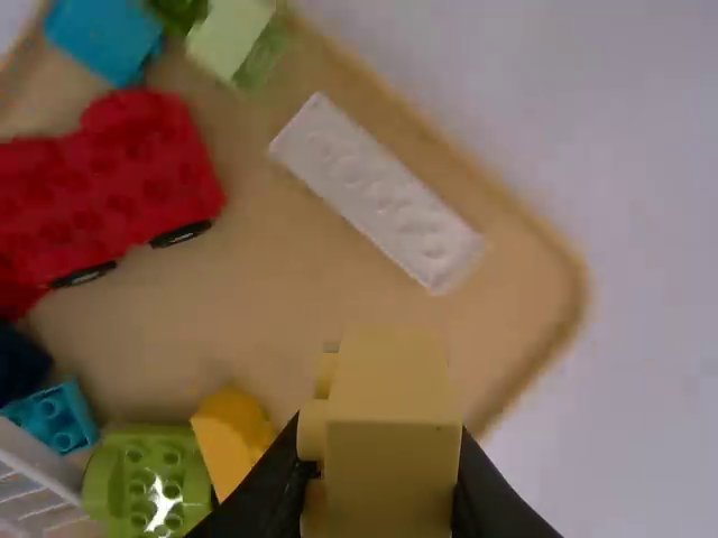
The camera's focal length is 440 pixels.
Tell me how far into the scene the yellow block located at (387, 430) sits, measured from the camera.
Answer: 5.9 cm.
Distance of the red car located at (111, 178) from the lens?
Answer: 18.1 cm.
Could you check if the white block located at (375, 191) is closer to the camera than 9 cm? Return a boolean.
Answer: False
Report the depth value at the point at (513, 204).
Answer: 19.6 cm.
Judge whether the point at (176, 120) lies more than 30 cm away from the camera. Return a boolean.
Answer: False
